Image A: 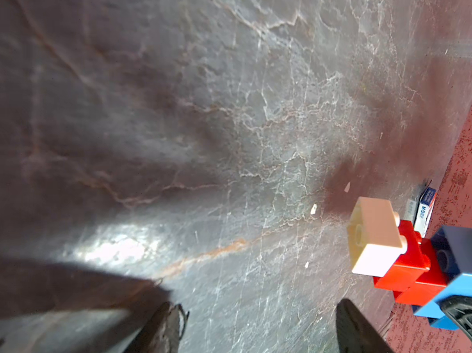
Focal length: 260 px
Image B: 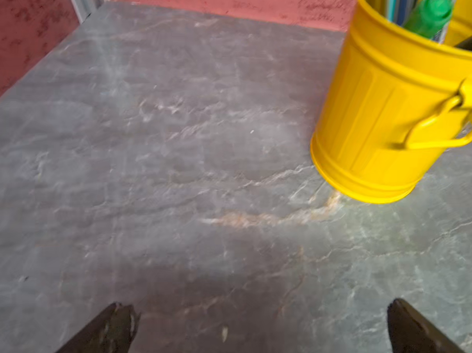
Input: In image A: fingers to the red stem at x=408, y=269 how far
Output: ~10.4 cm
